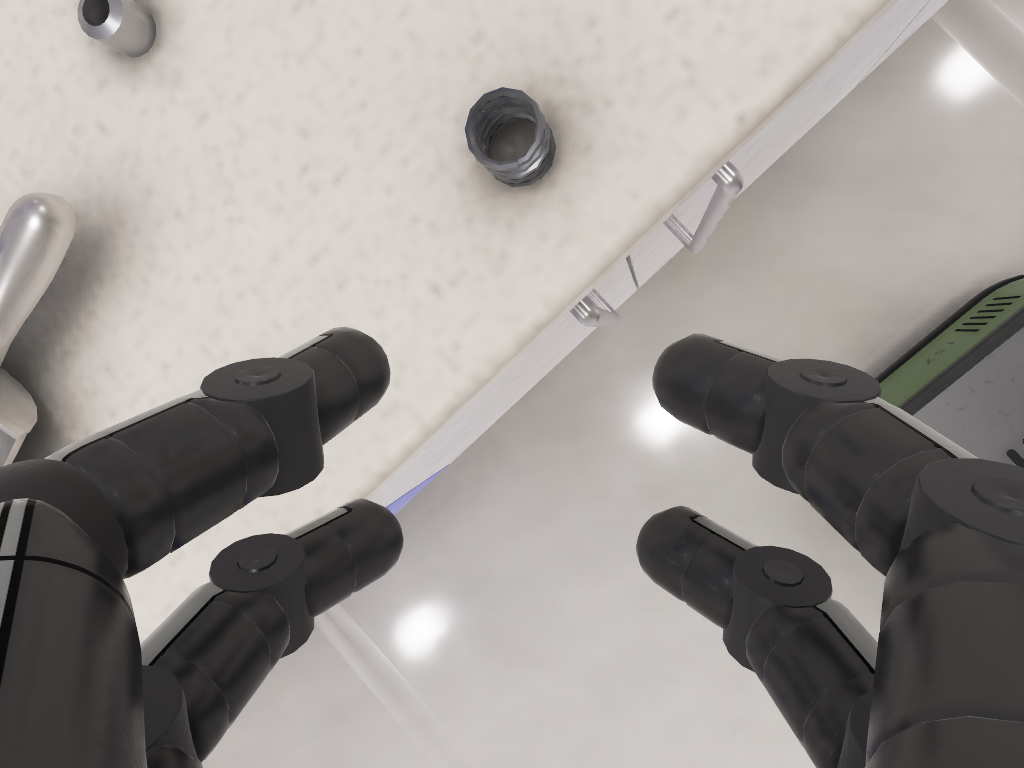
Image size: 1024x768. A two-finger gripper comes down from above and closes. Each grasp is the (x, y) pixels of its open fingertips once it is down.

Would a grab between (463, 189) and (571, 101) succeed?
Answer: Yes

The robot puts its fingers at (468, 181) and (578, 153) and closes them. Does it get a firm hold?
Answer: Yes

